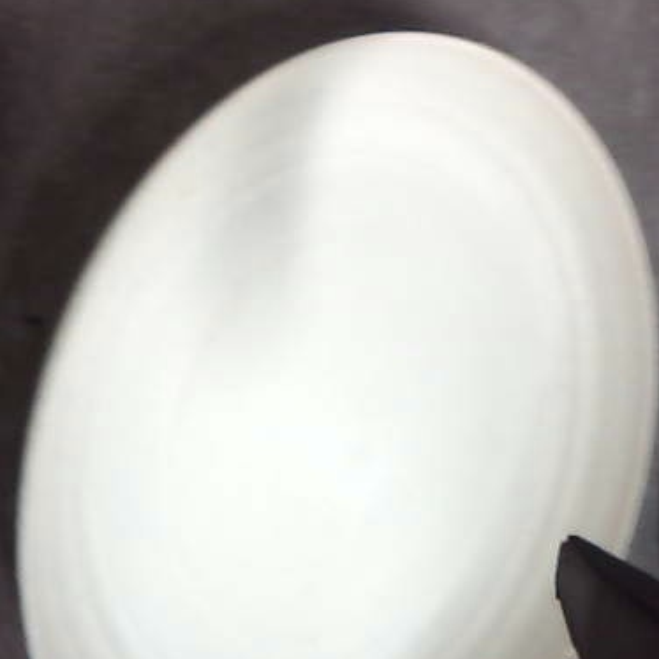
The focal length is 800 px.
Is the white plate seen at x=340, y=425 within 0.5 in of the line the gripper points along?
nope

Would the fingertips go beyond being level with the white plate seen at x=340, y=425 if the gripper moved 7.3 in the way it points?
yep

